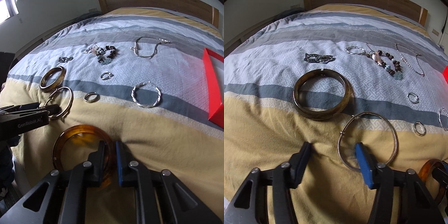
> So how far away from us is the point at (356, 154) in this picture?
9.5 centimeters
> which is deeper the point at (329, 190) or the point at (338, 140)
The point at (338, 140)
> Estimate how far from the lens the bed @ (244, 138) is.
9.5 centimeters
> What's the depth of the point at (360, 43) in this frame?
21.5 centimeters
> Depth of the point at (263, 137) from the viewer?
9.9 centimeters
